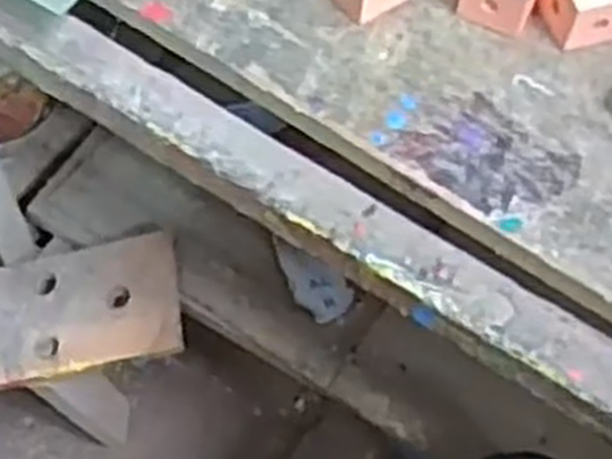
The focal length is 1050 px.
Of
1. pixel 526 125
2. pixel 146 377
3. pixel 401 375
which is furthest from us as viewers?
pixel 146 377

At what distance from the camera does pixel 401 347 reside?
29.44 inches

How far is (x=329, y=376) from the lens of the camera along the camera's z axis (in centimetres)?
73.5

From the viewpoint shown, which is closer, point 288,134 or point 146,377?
point 288,134

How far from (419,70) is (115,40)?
155 millimetres

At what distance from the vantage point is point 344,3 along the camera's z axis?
19.54 inches

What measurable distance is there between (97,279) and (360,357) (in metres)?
0.200

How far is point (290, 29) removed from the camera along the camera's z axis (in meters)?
0.502

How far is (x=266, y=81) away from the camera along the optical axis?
48.7cm

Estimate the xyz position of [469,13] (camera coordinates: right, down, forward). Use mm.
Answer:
(78, -102, 498)

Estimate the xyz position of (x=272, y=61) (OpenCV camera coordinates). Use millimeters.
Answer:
(-16, -79, 492)

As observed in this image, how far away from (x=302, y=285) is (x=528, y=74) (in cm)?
30.6

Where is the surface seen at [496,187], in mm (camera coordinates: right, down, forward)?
(83, -19, 462)

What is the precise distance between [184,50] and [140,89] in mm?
30

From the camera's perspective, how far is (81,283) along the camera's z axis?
773 millimetres

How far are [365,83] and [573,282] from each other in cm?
12.9

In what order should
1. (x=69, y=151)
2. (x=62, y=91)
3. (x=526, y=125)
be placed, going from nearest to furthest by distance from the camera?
(x=526, y=125) < (x=62, y=91) < (x=69, y=151)

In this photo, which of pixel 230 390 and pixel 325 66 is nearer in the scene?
pixel 325 66

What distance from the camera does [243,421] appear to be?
42.30 inches

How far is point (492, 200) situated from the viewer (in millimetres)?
460

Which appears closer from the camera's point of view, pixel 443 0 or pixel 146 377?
pixel 443 0

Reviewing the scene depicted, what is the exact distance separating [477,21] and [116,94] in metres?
0.177

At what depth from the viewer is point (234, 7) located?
0.507 metres
